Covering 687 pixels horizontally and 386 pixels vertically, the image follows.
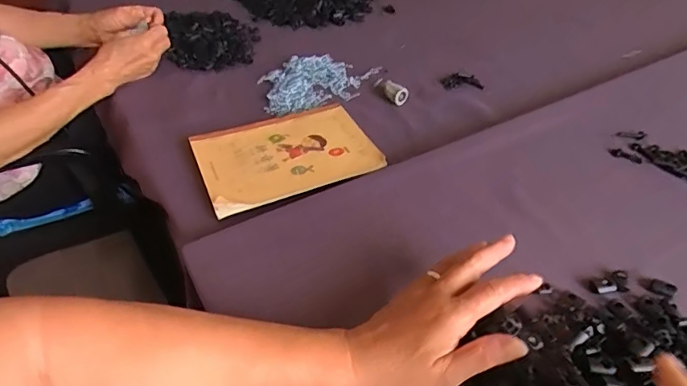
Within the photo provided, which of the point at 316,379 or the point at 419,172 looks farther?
the point at 419,172

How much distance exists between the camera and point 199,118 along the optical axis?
26.32 inches

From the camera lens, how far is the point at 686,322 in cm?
41.3

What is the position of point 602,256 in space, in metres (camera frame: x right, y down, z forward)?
(0.256, 0.062, 0.476)

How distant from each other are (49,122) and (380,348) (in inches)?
21.65

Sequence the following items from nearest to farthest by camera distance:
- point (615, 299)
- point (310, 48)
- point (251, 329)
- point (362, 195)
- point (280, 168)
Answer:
point (251, 329) < point (615, 299) < point (362, 195) < point (280, 168) < point (310, 48)

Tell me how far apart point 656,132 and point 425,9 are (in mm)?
532

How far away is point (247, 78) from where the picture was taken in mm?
754

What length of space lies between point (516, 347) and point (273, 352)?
0.538ft

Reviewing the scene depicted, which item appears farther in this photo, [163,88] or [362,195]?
[163,88]

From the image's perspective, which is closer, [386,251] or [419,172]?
[386,251]

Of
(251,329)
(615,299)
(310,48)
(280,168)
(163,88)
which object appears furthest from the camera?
(310,48)

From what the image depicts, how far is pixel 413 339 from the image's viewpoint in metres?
0.339

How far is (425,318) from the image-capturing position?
13.66 inches

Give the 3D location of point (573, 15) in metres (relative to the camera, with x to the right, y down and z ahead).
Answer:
(0.487, -0.376, 1.024)

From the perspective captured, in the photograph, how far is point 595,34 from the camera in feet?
3.229

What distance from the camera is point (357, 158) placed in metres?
0.602

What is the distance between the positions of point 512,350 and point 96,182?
27.85 inches

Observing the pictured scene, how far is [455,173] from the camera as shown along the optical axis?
21.54 inches

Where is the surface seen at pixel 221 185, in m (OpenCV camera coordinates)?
(-0.141, -0.009, 0.559)

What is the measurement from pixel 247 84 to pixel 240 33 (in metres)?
0.173

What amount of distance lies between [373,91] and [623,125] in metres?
0.347

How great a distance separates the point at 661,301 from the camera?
17.10 inches
